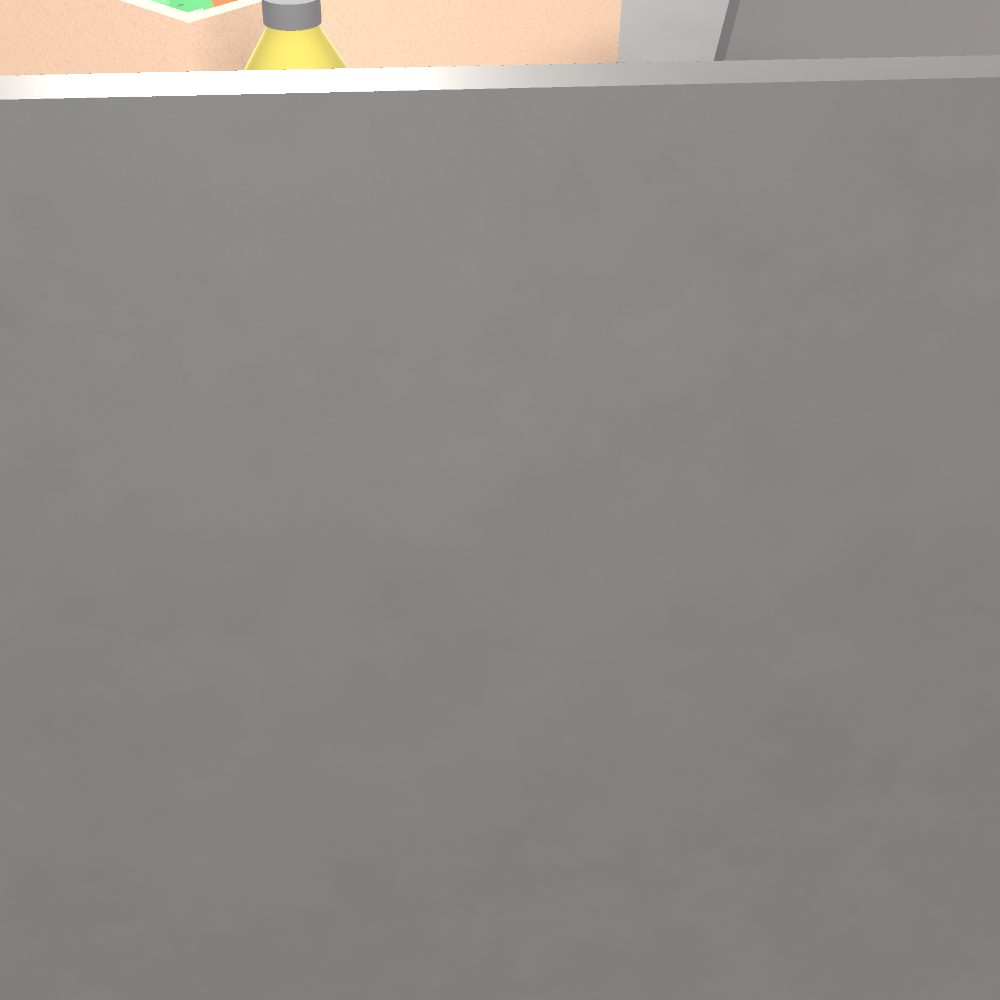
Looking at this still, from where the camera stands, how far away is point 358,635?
51.6cm

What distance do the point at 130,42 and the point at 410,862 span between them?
465mm

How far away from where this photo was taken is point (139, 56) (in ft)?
2.387

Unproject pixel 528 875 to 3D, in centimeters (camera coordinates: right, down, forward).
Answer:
(1.3, 17.6, 62.0)

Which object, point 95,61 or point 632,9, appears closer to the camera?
point 95,61

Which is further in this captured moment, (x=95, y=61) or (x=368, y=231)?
(x=95, y=61)

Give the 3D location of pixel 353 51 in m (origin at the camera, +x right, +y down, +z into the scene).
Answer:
(-0.087, -0.268, 0.788)

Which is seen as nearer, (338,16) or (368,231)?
(368,231)

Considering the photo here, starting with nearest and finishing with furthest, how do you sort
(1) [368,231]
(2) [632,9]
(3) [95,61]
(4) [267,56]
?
1. (1) [368,231]
2. (4) [267,56]
3. (3) [95,61]
4. (2) [632,9]

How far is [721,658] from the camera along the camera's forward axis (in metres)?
0.548

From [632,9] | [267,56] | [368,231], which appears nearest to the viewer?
[368,231]

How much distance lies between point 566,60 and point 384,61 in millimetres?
195

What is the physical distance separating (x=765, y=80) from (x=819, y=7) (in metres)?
0.542

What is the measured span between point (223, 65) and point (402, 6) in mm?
143

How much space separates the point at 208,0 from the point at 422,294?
0.597 m

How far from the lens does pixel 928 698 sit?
0.579m

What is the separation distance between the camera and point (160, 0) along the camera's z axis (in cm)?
90.2

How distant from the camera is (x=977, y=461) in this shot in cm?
50.0

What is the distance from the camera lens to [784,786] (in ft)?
1.979

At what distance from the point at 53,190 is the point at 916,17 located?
25.24 inches

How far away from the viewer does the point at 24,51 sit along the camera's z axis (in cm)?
79.8

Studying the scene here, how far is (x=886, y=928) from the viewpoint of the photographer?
2.240 ft

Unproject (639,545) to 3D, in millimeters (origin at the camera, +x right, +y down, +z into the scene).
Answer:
(53, 17, 505)
